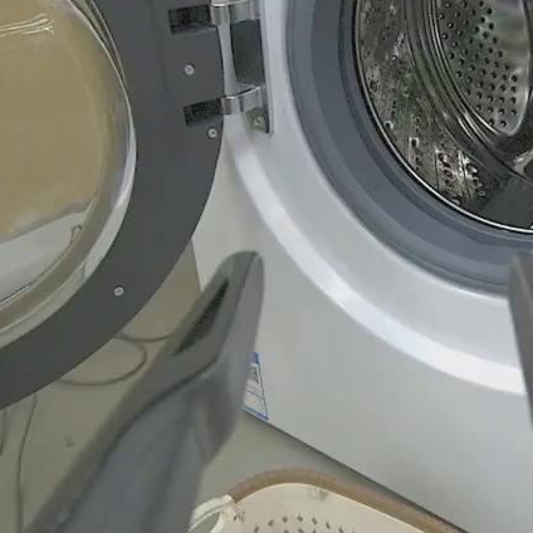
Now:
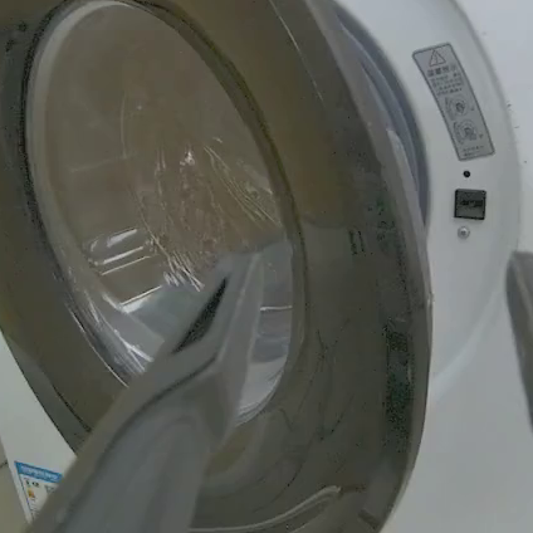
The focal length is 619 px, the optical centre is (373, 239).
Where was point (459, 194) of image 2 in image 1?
out of view
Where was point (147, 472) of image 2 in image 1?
on the gripper
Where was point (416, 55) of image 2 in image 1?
out of view
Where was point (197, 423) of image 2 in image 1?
on the gripper
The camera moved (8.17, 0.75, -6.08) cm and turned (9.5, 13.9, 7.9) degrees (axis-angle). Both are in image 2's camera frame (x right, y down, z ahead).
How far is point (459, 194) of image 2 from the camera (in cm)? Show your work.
In image 1: out of view, so can't triangulate
Depth by eye ≈ 44.0 cm
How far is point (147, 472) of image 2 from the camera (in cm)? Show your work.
In image 1: it moves with the camera, so can't triangulate
Depth by eye ≈ 7.2 cm
